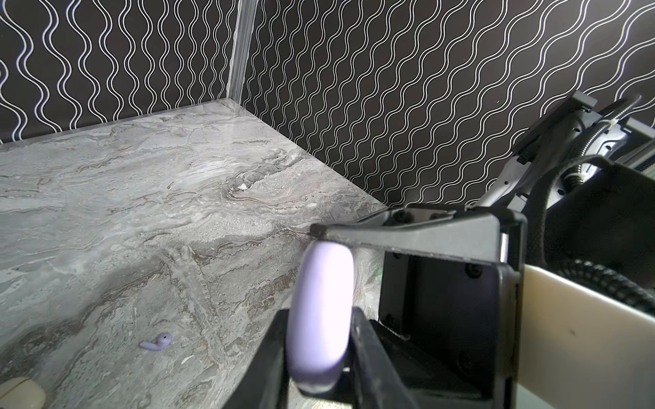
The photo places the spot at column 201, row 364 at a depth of 305 mm.
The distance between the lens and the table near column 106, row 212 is 388 mm.
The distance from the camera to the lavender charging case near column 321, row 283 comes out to 73 mm.
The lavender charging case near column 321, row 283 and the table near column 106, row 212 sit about 482 mm from each other.
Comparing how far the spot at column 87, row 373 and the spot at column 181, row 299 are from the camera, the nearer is the spot at column 87, row 373.
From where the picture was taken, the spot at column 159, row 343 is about 302 mm away.
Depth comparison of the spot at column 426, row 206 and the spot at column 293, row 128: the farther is the spot at column 293, row 128.
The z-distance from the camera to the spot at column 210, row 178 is 532 mm.
